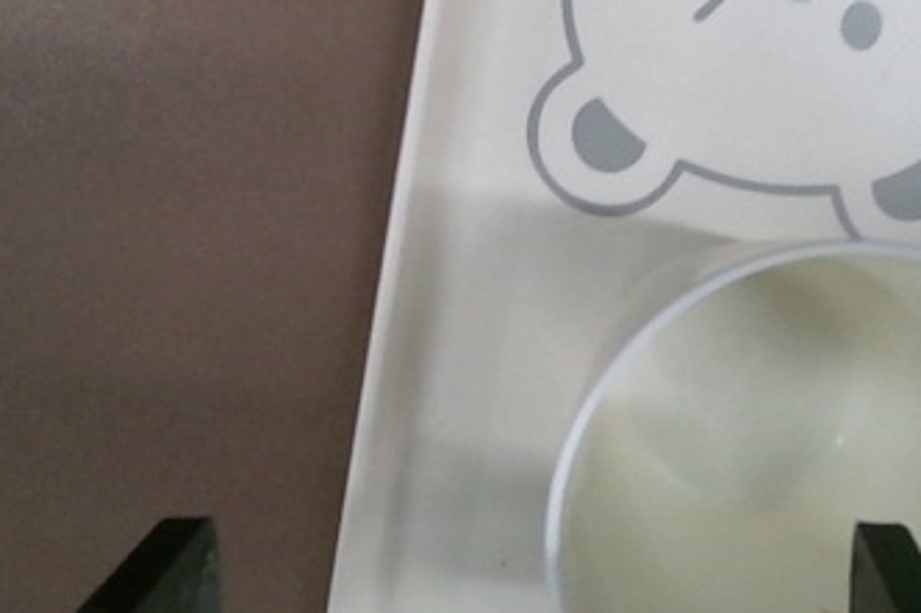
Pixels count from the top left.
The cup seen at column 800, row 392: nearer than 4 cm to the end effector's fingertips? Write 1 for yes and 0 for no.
0

